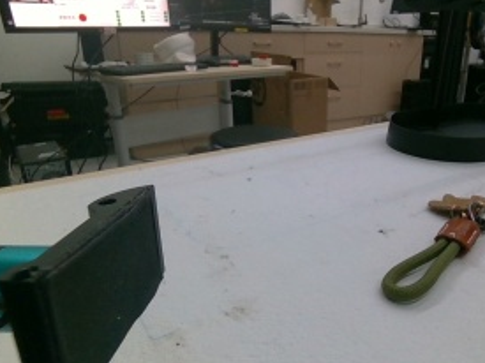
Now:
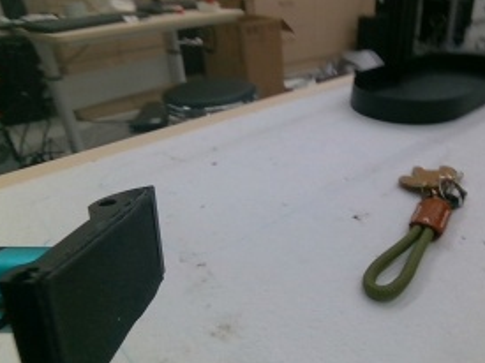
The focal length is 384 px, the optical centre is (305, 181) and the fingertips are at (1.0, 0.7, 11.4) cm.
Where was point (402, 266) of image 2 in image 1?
[424, 273]
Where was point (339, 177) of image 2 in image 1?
[368, 198]
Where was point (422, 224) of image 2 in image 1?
[448, 238]
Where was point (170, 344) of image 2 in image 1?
[184, 317]
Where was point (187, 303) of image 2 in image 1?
[206, 286]
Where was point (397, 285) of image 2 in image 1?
[417, 287]
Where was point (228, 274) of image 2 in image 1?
[249, 266]
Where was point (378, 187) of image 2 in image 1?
[406, 209]
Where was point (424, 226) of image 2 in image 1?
[449, 240]
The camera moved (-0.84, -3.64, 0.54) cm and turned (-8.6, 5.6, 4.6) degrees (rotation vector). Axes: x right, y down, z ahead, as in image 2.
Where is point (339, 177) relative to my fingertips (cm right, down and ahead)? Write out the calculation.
Match in image 1: (368, 198)
Lens distortion: small
Corrected for the turn = (368, 198) rotated by (8.6, -5.6, -4.6) degrees = (329, 137)
Disparity in y = 137 − 177 = -40 px
Pixels from centre = 137 − 181 = -44 px
Depth = (focal length × move down − pixels from centre × move ahead) / disparity = (384 × (-3.64) − (-44) × 0.54) / (-40) = (-1397.76 − (-23.76)) / (-40) = -1374 / (-40) = 34.4 cm
Right of the camera = (x − centre x) × depth / focal length = (339 − 305) × 34.4 / 384 = 3.0 cm
Down from the camera = (y − centre y) × depth / focal length = (177 − 181) × 34.4 / 384 = -0.4 cm
From the fingertips = (right, down, depth) − fingertips = (3.0, -0.4, 34.4) − (1.0, 0.7, 11.4) = (2.0, -1.1, 23.0) cm
Between the fingers? no
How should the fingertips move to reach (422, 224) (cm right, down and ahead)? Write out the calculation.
Match in image 1: (448, 238)
Lens distortion: small
Corrected for the turn = (448, 238) rotated by (8.6, -5.6, -4.6) degrees = (407, 169)
Disparity in y = 169 − 224 = -55 px
Pixels from centre = 169 − 181 = -12 px
Depth = (focal length × move down − pixels from centre × move ahead) / disparity = (384 × (-3.64) − (-12) × 0.54) / (-55) = (-1397.76 − (-6.48)) / (-55) = -1391.28 / (-55) = 25.3 cm
Right of the camera = (x − centre x) × depth / focal length = (422 − 305) × 25.3 / 384 = 7.7 cm
Down from the camera = (y − centre y) × depth / focal length = (224 − 181) × 25.3 / 384 = 2.8 cm
From the fingertips = (right, down, depth) − fingertips = (7.7, 2.8, 25.3) − (1.0, 0.7, 11.4) = (6.7, 2.1, 13.9) cm
Between the fingers? no
